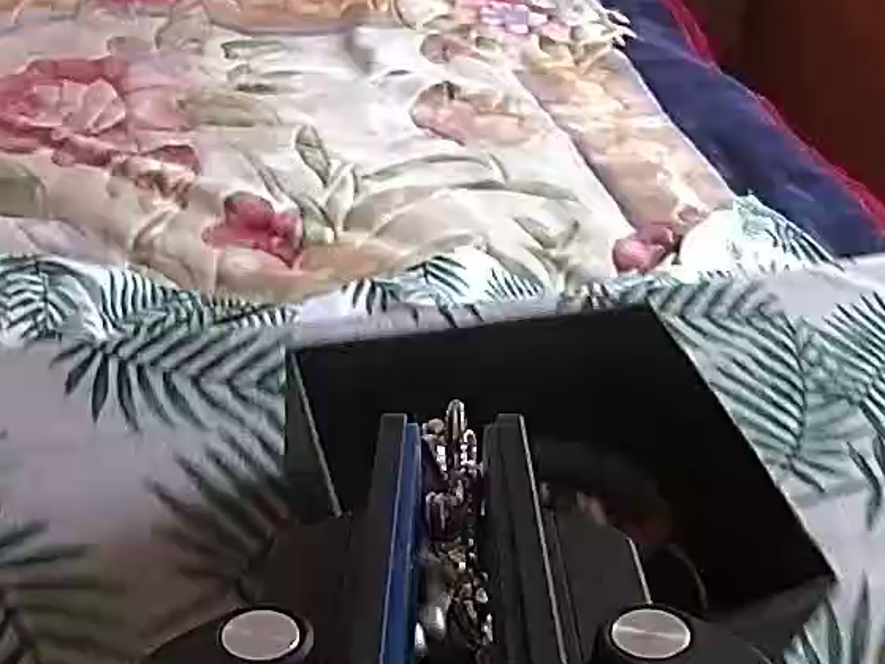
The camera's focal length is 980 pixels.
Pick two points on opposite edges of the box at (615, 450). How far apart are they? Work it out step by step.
Physical size ≈ 15.9 cm
Endpoints: (298, 347), (793, 509)
Size in the image = sqrt((793 - 298)^2 + (509 - 347)^2) = 521 px
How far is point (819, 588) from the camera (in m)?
0.241
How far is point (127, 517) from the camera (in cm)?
29.7
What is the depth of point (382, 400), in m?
0.309
